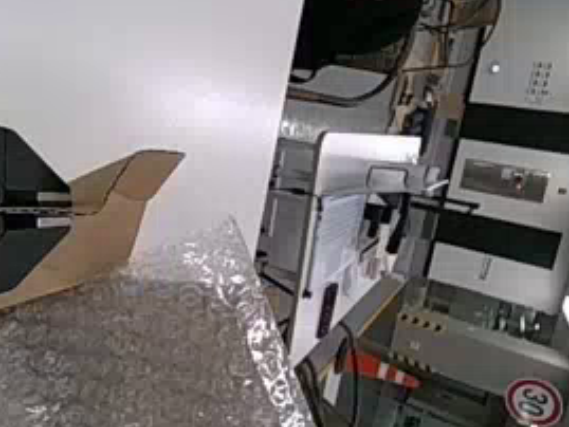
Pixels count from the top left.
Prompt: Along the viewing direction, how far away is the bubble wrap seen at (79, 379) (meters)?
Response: 0.22

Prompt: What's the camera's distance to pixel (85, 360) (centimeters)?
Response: 22

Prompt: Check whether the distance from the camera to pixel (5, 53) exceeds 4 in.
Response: Yes

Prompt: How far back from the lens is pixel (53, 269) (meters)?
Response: 0.23

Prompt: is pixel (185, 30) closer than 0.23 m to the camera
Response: No

